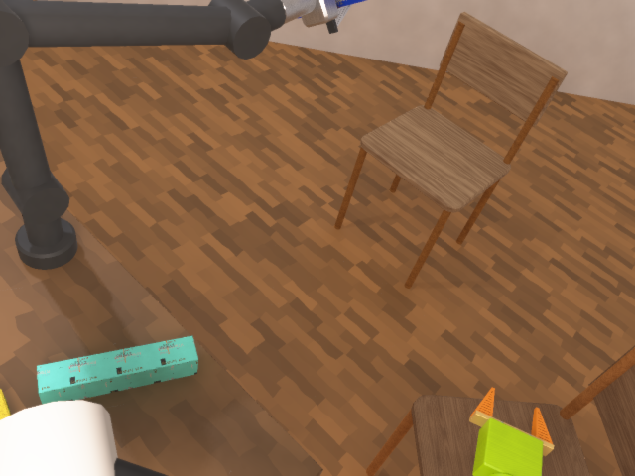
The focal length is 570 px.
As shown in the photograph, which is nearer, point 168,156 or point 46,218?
point 46,218

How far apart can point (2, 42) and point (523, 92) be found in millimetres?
1730

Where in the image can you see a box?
[116,370]

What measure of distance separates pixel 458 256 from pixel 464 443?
3.817 ft

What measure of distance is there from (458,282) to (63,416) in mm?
2047

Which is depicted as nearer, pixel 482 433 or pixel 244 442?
pixel 482 433

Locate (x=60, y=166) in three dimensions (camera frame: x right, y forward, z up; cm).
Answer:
(-102.7, 226.6, 28.7)

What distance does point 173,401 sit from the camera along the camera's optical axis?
0.757m

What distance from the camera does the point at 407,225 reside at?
2446mm

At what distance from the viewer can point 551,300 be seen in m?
2.324

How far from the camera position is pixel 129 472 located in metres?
0.393

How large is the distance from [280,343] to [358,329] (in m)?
0.295

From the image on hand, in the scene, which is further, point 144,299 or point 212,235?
point 212,235

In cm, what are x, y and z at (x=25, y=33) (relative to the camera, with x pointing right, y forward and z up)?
(-30.5, 59.2, 21.4)

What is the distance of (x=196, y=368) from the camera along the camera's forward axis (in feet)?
2.547

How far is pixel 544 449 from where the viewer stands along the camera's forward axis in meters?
0.654

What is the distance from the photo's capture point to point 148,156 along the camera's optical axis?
2406 millimetres

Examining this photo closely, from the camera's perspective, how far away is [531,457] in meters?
0.626
